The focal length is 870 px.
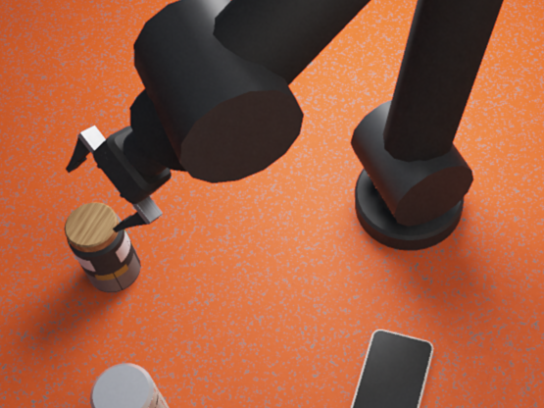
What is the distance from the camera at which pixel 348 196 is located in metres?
1.153

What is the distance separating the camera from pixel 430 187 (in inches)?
39.34

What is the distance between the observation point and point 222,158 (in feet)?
2.347

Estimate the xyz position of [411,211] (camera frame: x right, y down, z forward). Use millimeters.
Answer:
(165, 9, 1024)

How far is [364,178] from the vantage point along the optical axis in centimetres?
112.4

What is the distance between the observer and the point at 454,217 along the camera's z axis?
1081 mm

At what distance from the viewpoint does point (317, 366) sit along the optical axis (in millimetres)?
1031

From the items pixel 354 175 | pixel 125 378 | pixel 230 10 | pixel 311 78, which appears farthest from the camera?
pixel 311 78

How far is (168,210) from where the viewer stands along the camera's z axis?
1.171m

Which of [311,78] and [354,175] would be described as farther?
[311,78]

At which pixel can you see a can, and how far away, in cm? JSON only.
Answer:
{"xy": [132, 407], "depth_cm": 90.0}

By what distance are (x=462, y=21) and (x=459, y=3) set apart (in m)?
0.021

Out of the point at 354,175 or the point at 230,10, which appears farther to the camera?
the point at 354,175

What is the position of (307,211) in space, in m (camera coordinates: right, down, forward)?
(0.047, 0.010, 1.147)

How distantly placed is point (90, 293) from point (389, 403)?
40.1 cm

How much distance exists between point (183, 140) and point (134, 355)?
1.508ft

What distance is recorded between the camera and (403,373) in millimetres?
1006

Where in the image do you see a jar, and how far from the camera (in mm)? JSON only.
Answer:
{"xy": [102, 247], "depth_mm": 1022}

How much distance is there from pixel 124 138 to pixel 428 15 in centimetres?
31.3
